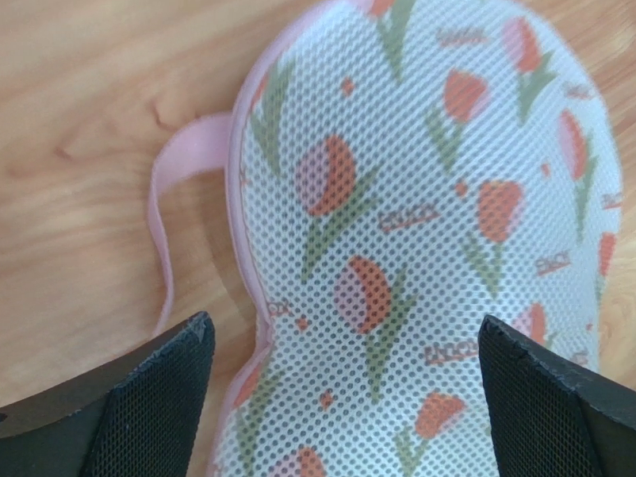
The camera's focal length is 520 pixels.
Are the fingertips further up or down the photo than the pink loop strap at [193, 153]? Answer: down
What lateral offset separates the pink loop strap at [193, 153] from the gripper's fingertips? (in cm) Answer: left: 6.6
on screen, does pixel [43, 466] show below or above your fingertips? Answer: below
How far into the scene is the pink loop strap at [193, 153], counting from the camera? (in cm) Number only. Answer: 22.2
